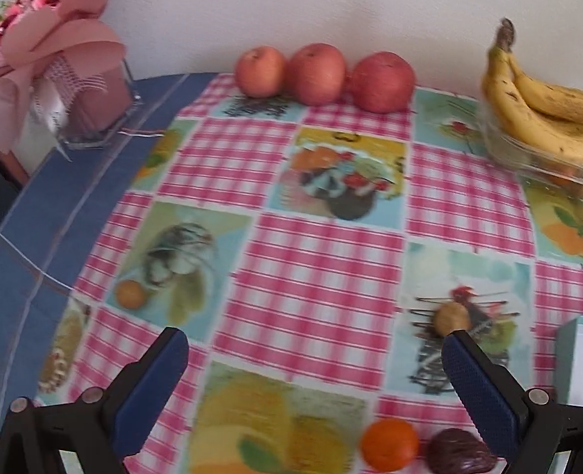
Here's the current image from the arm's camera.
**Question:** Give me the range from the camera to the spot at <147, 124>. Round it.
**Answer:** 38 cm

**Question:** Give me the range from the camera to the orange at <388, 445>. Round it.
**Answer:** 14 cm

**Question:** Give me the range from the camera to the spot at <102, 120>. Round it.
**Answer:** 36 cm

**Question:** Give me the range from the camera to the spot at <262, 147>. Round it.
**Answer:** 31 cm

**Question:** Give me the range from the camera to the spot at <197, 261>. Round it.
**Answer:** 25 cm

**Question:** Give me the range from the camera to the spot at <214, 48>. Round it.
**Answer:** 40 cm

**Question:** Camera-to-spot at <145, 104> range? Round it.
**Answer:** 41 cm

